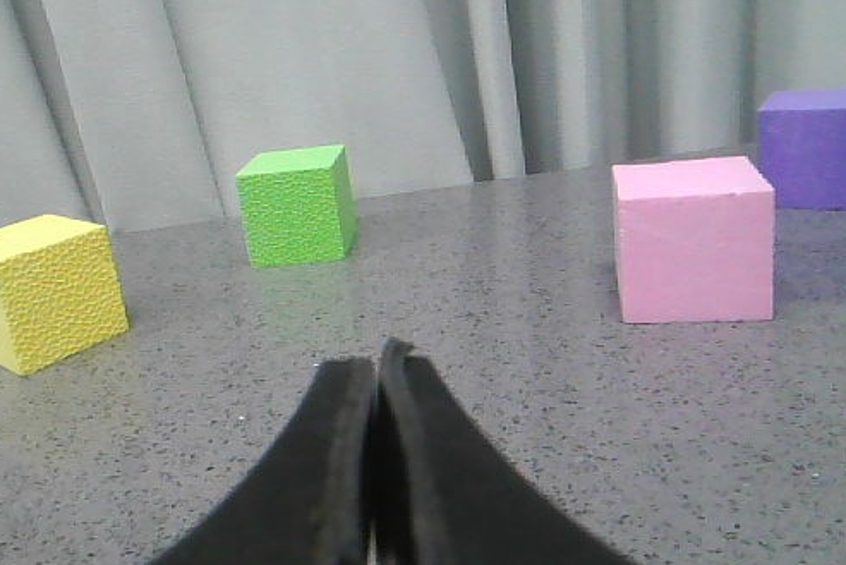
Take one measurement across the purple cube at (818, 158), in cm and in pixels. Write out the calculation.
Actual size ~ 7.2 cm
Opposite edges: (818, 90), (818, 208)
Size in pixels = 208 - 90 = 118 px
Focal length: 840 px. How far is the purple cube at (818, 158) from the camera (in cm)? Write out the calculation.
Distance from the camera = focal length * actual size / size in pixels = 840 * 7.2 / 118 = 51.3 cm
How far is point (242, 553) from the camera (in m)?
0.07
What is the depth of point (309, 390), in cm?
10.7
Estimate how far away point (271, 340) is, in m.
0.42
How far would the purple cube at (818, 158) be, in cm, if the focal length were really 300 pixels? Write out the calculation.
Distance from the camera = focal length * actual size / size in pixels = 300 * 7.2 / 118 = 18.3 cm
